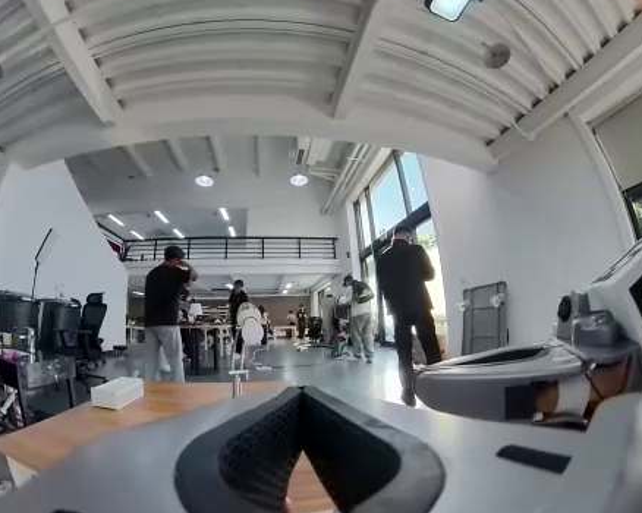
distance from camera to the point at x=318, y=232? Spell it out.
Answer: Seven hundred fifty-four centimetres
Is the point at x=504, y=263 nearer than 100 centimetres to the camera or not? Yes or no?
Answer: No
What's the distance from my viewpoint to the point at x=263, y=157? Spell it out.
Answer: Six hundred forty-six centimetres
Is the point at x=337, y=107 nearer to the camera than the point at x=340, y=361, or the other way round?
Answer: The point at x=337, y=107
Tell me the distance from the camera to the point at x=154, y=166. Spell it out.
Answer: Six hundred seven centimetres
